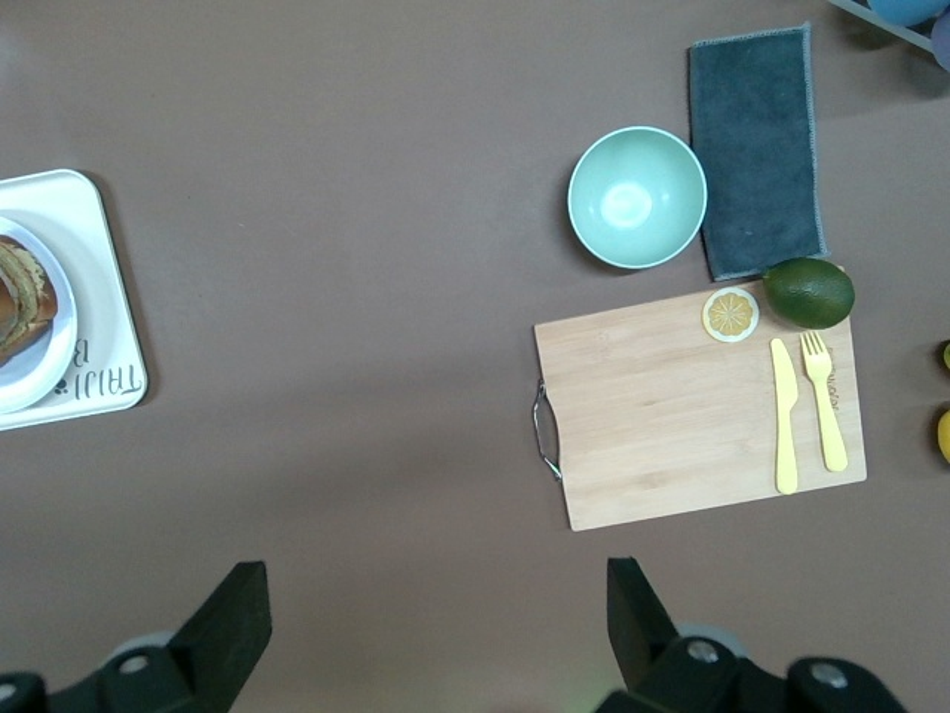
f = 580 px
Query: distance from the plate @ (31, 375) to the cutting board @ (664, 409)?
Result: The vector from the plate @ (31, 375) to the cutting board @ (664, 409) has a length of 27.9 inches.
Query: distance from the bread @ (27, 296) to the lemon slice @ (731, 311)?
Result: The vector from the bread @ (27, 296) to the lemon slice @ (731, 311) has a length of 28.5 inches.
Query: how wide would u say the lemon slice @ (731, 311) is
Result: The lemon slice @ (731, 311) measures 2.2 inches across.
